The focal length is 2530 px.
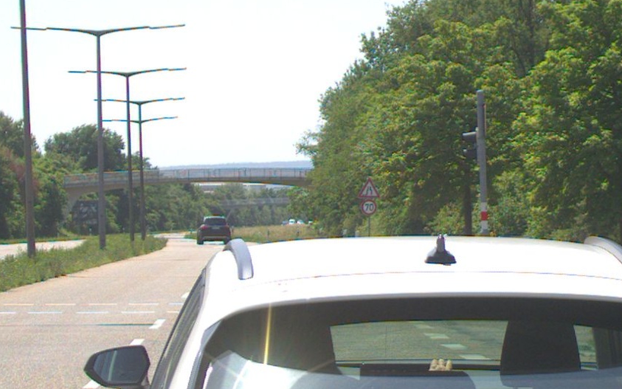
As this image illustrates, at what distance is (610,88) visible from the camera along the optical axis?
212ft

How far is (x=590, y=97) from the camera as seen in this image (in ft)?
207

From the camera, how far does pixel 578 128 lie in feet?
207

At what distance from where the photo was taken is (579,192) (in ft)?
213

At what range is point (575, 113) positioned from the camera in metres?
62.8

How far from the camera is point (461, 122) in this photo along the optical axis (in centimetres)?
7074
